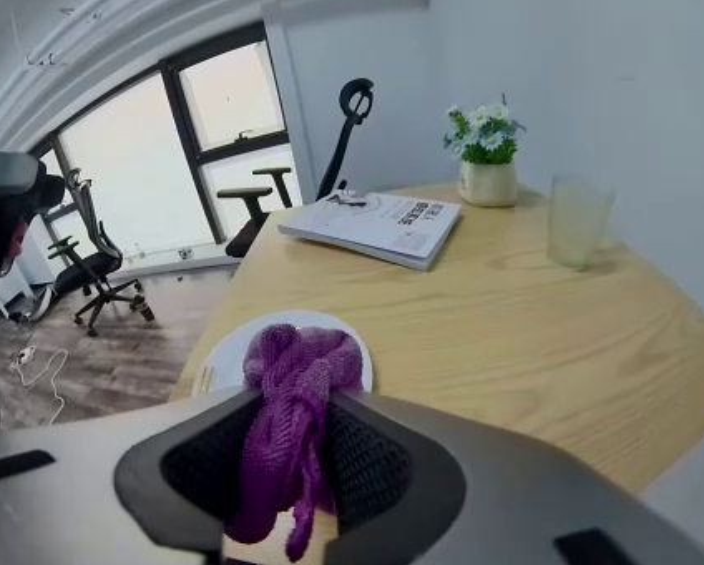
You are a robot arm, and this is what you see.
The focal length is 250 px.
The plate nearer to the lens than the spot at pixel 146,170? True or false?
True.
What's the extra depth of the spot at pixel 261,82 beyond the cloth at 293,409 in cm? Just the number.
142.4
